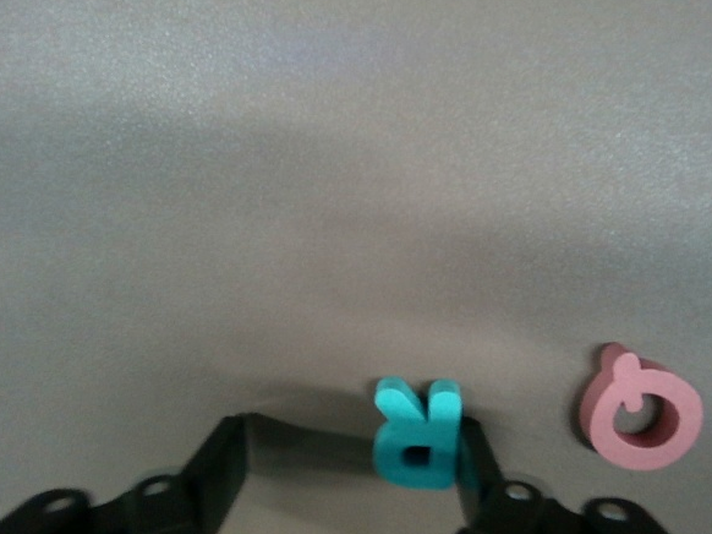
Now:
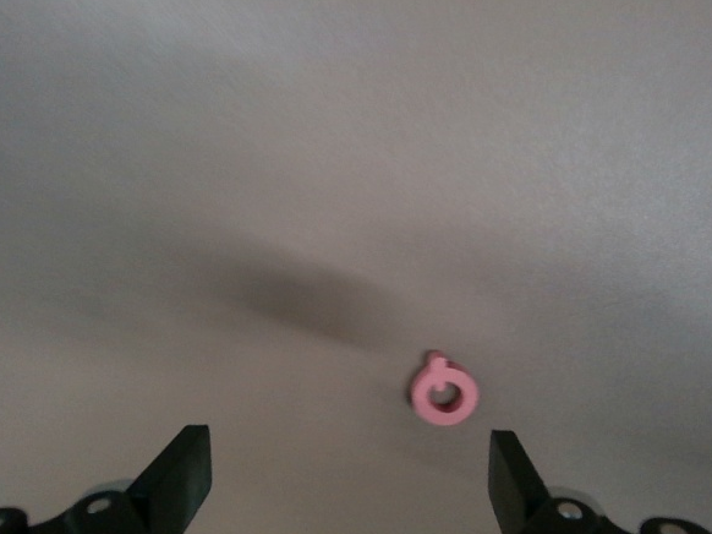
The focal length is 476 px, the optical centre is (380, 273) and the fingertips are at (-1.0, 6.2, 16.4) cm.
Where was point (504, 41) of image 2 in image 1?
out of view
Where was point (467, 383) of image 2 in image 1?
[680, 392]
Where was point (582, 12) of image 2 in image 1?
out of view
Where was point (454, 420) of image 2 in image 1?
[667, 458]
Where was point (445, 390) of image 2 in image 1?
[642, 408]
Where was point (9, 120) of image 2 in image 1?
out of view
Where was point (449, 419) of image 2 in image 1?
[658, 457]
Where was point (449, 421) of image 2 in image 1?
[659, 461]
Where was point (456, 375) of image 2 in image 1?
[658, 380]
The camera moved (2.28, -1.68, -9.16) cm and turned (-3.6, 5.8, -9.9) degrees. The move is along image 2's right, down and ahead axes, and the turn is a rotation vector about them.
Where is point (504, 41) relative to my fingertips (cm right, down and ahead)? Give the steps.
Match in image 1: out of view, so can't triangulate
Depth by eye ≈ 20.2 cm
Right of the camera ≈ 5.3 cm
Down from the camera ≈ -10.0 cm
Offset = (right, down, depth) - fingertips = (5.3, -10.0, 20.2) - (-1.0, 6.2, 16.4) = (6.3, -16.2, 3.8) cm
Between the fingers? no
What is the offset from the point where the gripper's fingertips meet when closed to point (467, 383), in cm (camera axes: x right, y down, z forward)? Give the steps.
Match in image 1: (680, 392)
Lens distortion: small
Without the rotation = (680, 392) rotated by (3.6, -5.8, 9.9) degrees = (592, 398)
Disparity in x = 592 - 467 = 125 px
Pixels from centre = 592 - 380 = 212 px
Depth = (focal length · move right - pixels from centre · move ahead) / disparity = (476 · 2.28 - 212 · (-9.16)) / 125 = (1085.28 - (-1941.92)) / 125 = 3027.2 / 125 = 24.2 cm
Right of the camera = (x - centre x) · depth / focal length = (467 - 380) · 24.2 / 476 = 4.4 cm
Down from the camera = (y - centre y) · depth / focal length = (383 - 273) · 24.2 / 476 = 5.6 cm
Offset = (right, down, depth) - fingertips = (4.4, 5.6, 24.2) - (-1.0, 6.2, 16.4) = (5.4, -0.6, 7.8) cm
Between the fingers? no
